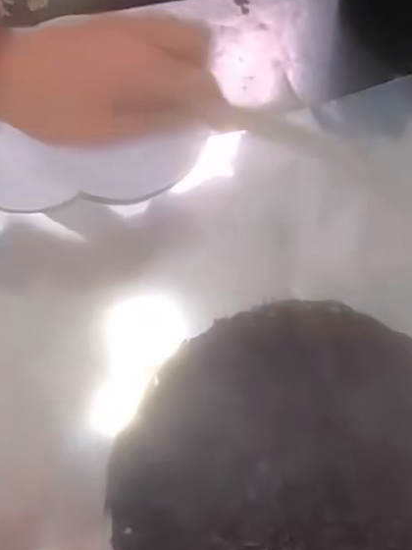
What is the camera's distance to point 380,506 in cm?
36.8

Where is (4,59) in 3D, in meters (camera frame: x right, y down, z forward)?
(-0.093, -0.099, 0.276)

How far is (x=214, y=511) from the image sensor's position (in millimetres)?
367

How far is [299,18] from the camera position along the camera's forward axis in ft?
1.669

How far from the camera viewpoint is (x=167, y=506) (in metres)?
0.374

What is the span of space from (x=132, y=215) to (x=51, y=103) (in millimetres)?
210

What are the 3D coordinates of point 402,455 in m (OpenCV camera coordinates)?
(0.119, 0.108, 0.375)

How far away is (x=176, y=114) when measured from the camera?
31.9cm

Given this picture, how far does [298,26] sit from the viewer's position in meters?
0.506

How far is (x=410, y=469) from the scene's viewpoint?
1.225 ft

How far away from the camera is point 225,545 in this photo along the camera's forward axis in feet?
1.177

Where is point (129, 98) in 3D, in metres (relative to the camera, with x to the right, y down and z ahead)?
(-0.038, -0.089, 0.305)

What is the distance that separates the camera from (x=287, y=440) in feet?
1.231
